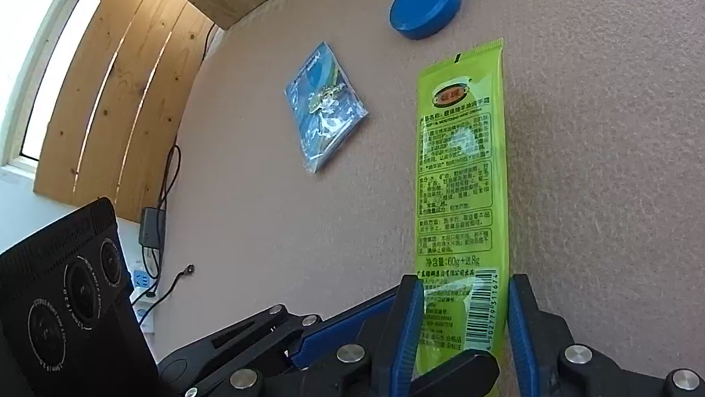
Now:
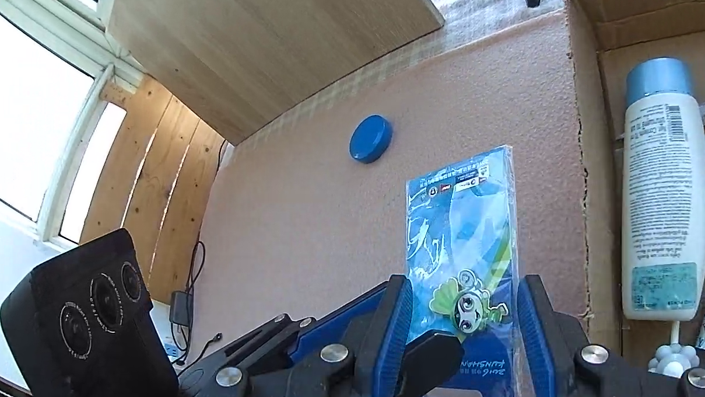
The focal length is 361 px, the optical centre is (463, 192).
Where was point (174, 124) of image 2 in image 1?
[155, 9]
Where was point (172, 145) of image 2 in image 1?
[151, 33]
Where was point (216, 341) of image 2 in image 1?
[187, 275]
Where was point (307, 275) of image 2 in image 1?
[309, 201]
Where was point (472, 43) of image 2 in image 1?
out of view
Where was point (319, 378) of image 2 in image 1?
on the gripper
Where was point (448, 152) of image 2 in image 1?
[568, 34]
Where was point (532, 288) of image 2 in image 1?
on the gripper
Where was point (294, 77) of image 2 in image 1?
out of view
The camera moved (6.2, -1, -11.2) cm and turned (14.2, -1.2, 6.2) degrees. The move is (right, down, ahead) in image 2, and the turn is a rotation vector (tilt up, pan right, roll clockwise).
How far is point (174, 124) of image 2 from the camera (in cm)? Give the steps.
Same point in image 1: (155, 9)
Lens distortion: too large to triangulate
Depth by eye ≈ 59.9 cm
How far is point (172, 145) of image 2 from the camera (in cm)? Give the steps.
Same point in image 1: (151, 33)
Lens distortion: too large to triangulate
Depth by eye ≈ 59.4 cm
